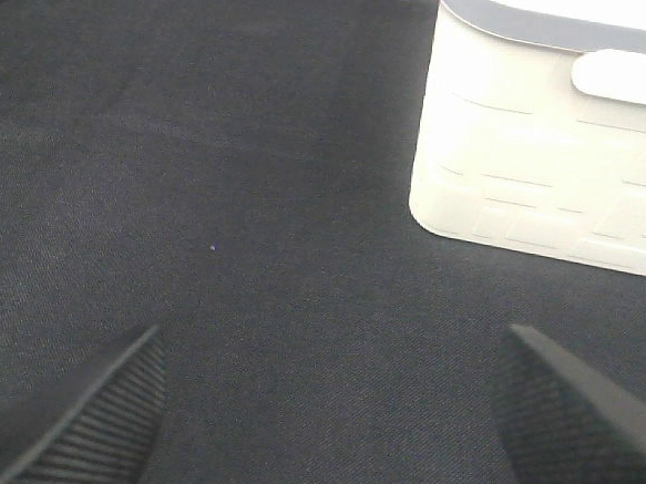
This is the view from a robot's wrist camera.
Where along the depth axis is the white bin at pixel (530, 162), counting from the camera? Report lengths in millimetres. 349
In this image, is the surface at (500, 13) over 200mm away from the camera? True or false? True.
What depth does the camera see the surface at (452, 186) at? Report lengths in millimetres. 387
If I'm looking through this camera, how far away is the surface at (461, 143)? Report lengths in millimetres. 351
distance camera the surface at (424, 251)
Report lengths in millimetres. 441
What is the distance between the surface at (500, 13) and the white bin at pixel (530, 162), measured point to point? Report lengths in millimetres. 107
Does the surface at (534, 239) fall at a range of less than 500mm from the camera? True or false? True.
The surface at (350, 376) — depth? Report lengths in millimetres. 376
